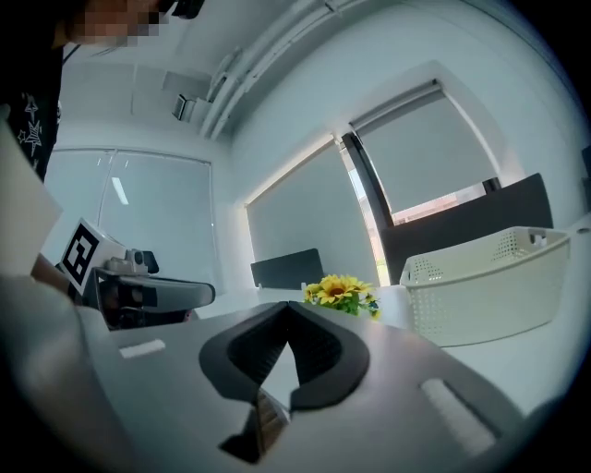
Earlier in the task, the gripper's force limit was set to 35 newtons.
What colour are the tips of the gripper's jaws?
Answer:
The tips of the gripper's jaws are black.
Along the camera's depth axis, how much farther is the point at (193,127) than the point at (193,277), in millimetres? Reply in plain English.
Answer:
231 millimeters.
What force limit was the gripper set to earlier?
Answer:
35 newtons
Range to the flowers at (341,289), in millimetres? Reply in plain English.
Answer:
293 millimeters from the camera.
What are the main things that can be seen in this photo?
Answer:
A gripper, a bunch of flowers, a plastic basket, windows with blinds, and part of a person are in view.
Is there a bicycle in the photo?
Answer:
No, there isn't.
